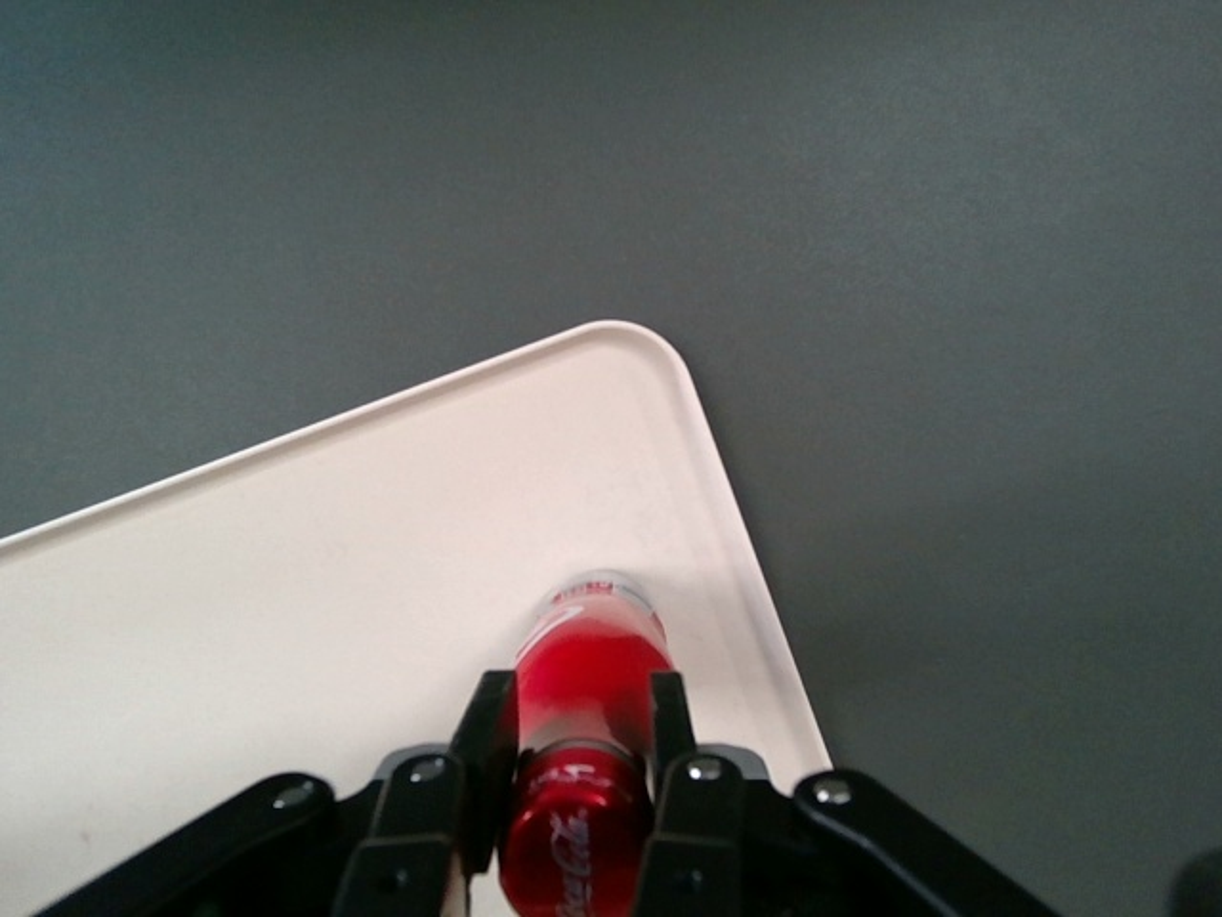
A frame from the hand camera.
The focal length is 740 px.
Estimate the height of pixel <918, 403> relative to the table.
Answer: 0.0 cm
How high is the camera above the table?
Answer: 31.2 cm
